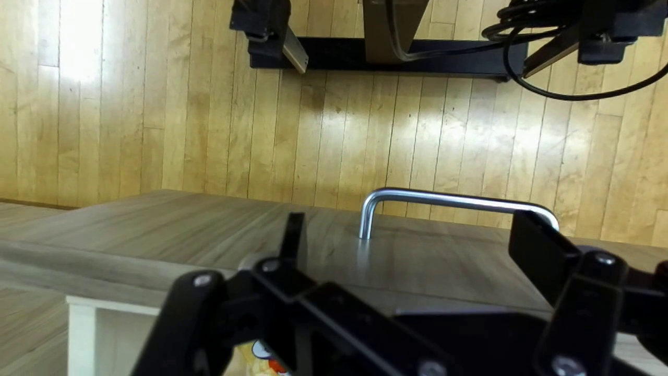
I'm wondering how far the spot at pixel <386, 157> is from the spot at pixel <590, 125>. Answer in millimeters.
I get 478 mm.
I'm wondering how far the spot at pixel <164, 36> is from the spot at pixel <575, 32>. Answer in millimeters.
I get 957 mm.
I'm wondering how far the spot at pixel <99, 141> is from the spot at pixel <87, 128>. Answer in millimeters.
I get 45 mm.
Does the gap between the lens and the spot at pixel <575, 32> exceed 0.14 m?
Yes
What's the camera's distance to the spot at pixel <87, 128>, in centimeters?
99.7 cm.
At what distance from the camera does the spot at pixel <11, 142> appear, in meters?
Roughly 1.019 m from the viewpoint.
